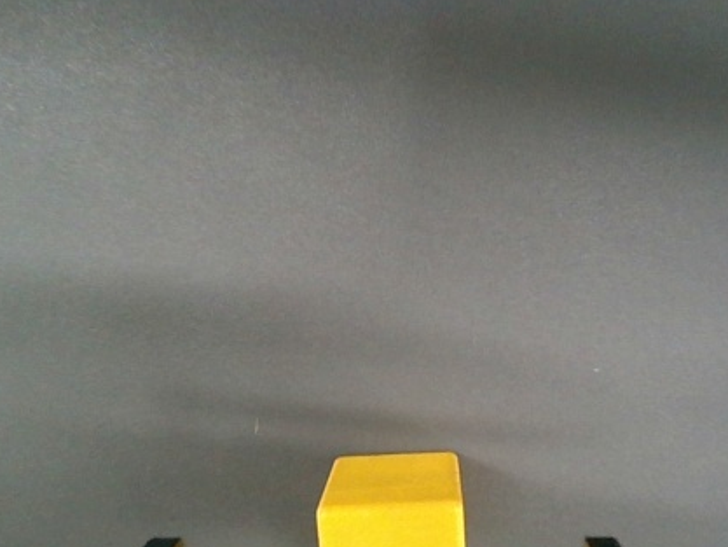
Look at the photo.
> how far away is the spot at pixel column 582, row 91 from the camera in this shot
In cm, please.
25.5 cm.
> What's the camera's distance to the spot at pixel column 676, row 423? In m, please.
0.263 m or so.
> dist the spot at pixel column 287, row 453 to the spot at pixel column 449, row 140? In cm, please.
Somewhere around 14.1 cm.
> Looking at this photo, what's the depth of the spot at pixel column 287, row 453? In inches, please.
Maybe 10.9 in.
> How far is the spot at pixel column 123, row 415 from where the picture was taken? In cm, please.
About 28.1 cm.
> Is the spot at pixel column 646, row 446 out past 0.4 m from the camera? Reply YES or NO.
NO
